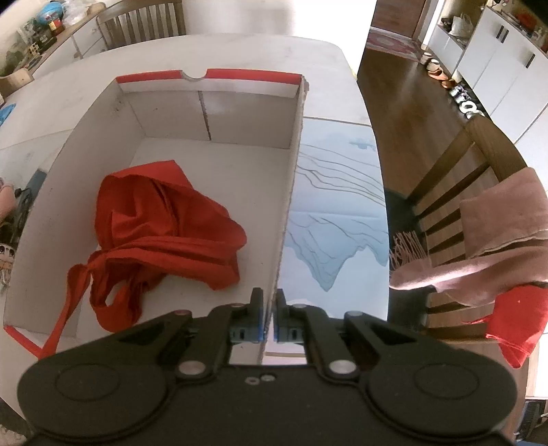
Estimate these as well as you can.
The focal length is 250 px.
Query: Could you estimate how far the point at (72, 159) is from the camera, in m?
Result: 0.188 m
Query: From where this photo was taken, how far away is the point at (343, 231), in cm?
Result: 27.1 cm
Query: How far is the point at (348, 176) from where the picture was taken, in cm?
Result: 29.7 cm
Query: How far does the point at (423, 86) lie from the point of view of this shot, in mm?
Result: 1539 mm
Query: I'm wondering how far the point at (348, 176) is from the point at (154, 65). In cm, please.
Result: 42.9 cm
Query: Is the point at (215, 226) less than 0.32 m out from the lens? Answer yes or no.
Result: yes
